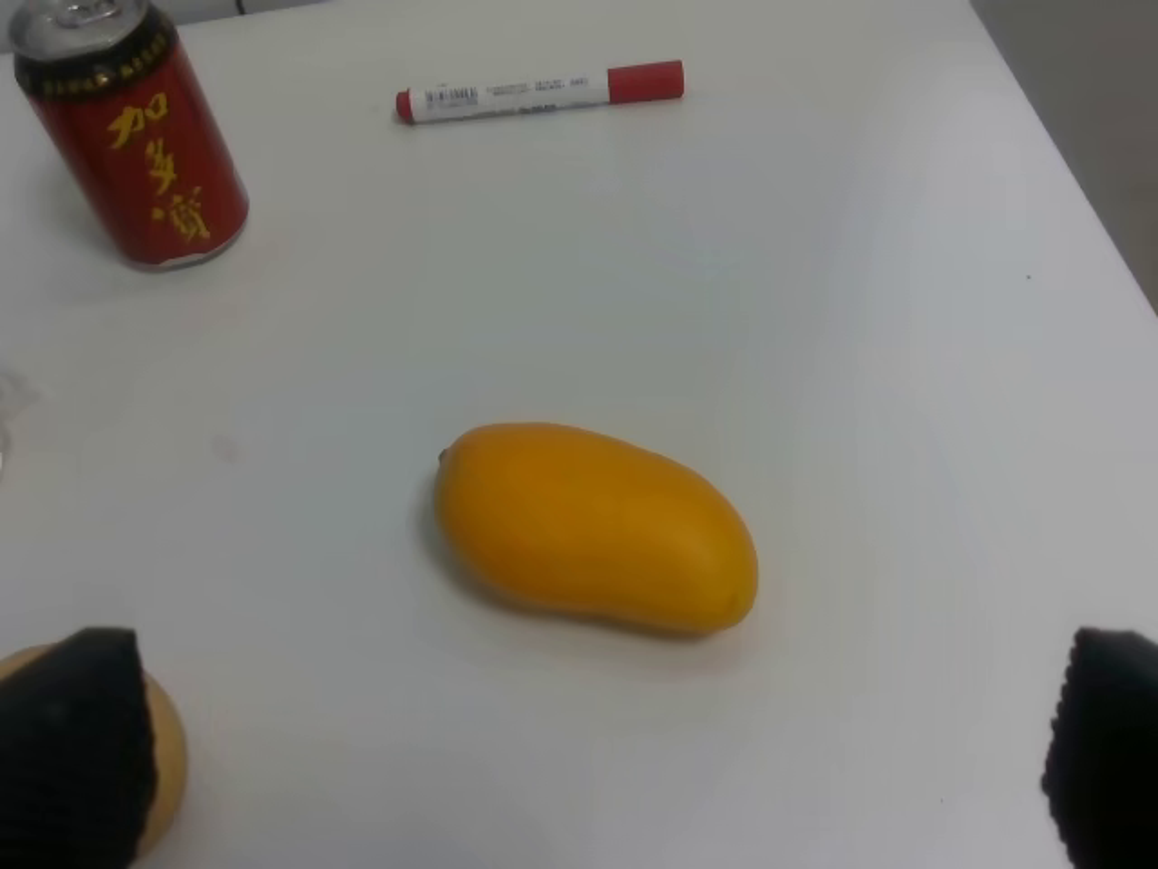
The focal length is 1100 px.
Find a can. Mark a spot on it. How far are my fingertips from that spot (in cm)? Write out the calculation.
Where the fingertips would meet: at (605, 709), depth ≈ 12.0 cm
Can: at (105, 76), depth ≈ 42.2 cm
Ahead = object depth - fingertip depth = 42.2 - 12.0 = 30.2 cm
Right of the fingertips ≈ -18.3 cm
Down from the fingertips ≈ -16.6 cm
Straight-line distance = sqrt(ahead^2 + right^2 + down^2) = sqrt(30.2^2 + (-18.3)^2 + (-16.6)^2) = 39.0 cm
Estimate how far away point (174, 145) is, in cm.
45.7
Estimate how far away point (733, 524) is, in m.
0.371
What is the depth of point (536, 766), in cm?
36.7
